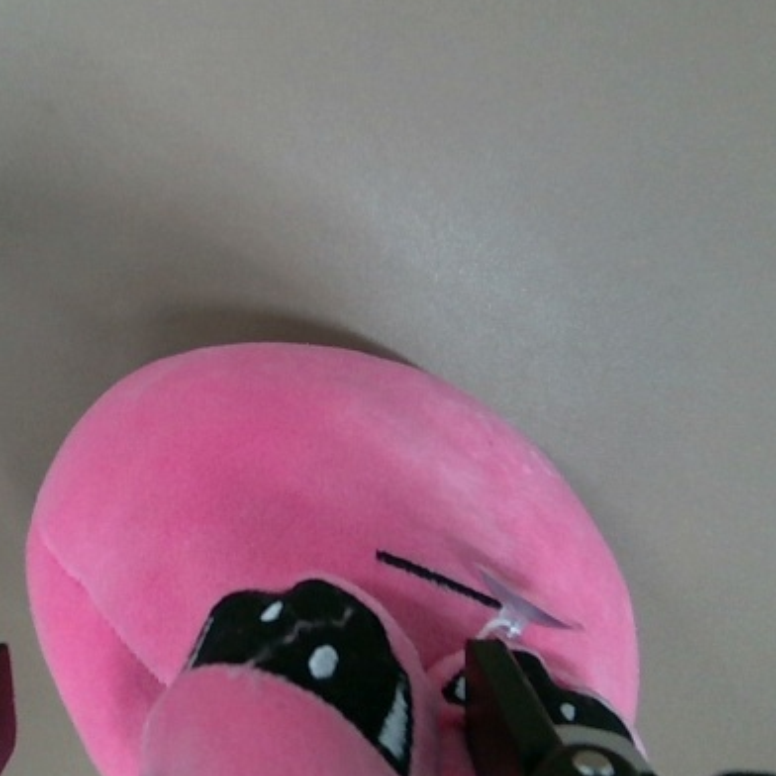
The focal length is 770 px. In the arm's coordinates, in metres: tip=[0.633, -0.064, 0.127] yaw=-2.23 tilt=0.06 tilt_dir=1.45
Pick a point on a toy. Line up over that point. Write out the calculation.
Toy: pixel (278, 533)
Going straight down, the gripper lands at: (239, 656)
Offset right in the image ≈ 0.008 m
Offset up in the image ≈ 0.021 m
Image right, in the arm's axes = (cos(yaw), sin(yaw)) = (cos(-2.23), sin(-2.23)) = (-0.612, -0.790)
Image up, in the arm's axes = (-sin(yaw), cos(yaw)) = (0.790, -0.612)
Move = offset right × image right + offset up × image up = 0.008 × (-0.612, -0.790) + 0.021 × (0.790, -0.612) = (0.012, -0.019) m
Target = tip + move = (0.633, -0.064) + (0.012, -0.019) = (0.645, -0.083) m
Length of the move = √(0.012² + (-0.019)²) = 0.022 m
Lined up before moving (within 0.02 m)? 0.022 ≥ 0.02, so no
